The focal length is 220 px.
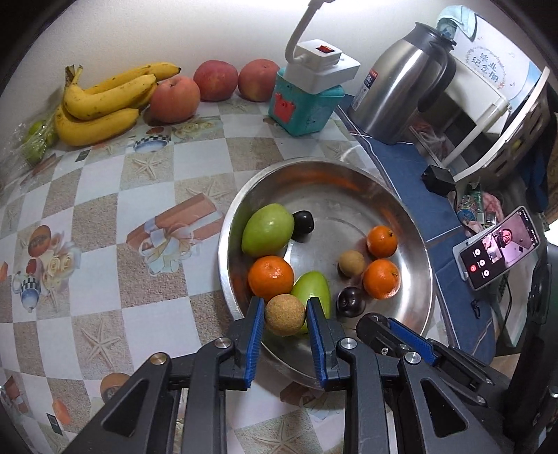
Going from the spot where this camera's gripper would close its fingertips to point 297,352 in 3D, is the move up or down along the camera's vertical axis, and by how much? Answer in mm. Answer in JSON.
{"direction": "down", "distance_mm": 54}

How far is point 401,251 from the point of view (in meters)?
0.238

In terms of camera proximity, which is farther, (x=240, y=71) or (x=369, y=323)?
(x=240, y=71)

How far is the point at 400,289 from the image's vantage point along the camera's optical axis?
8.75 inches

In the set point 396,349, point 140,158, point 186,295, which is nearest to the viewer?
point 396,349

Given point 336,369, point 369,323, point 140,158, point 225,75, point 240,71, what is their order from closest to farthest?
point 336,369, point 369,323, point 140,158, point 225,75, point 240,71

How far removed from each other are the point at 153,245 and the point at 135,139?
164 millimetres

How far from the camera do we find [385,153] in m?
0.339

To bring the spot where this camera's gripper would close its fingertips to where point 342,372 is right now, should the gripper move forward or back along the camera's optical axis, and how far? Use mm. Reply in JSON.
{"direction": "back", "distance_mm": 65}

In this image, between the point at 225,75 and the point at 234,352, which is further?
the point at 225,75

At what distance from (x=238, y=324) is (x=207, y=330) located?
0.267ft

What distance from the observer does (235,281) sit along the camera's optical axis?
155mm

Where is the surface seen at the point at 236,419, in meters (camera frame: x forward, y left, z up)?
(0.132, 0.039, -0.144)

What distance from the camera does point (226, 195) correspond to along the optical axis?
21.2 centimetres

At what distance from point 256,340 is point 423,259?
225 mm

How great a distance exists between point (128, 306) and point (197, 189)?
13.4cm

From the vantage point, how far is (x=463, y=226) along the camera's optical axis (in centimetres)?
33.7

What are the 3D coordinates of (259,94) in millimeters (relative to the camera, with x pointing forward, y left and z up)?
(283, 38, 246)

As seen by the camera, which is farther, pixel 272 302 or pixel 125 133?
pixel 125 133

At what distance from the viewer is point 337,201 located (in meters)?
0.246

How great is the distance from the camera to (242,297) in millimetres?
155

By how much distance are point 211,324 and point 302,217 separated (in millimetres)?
125

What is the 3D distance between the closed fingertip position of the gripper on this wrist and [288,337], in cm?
5.8

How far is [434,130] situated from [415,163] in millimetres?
215

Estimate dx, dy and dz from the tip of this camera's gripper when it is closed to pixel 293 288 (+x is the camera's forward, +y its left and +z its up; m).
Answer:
(0.040, -0.009, 0.001)

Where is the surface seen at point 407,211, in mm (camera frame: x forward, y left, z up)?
(234, -156, 43)

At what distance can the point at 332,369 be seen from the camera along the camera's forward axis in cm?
6.7
